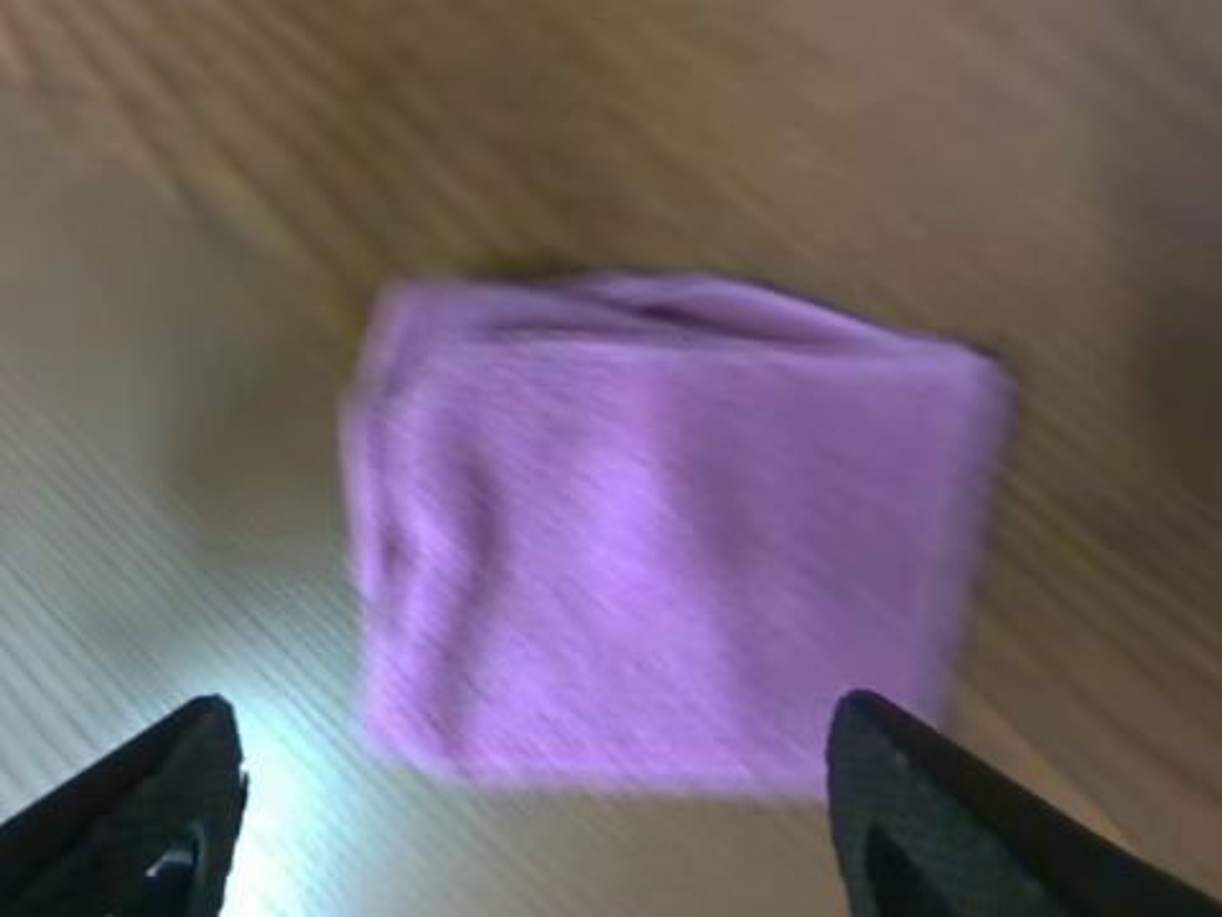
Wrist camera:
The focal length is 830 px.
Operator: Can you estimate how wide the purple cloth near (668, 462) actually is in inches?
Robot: about 6.6 inches
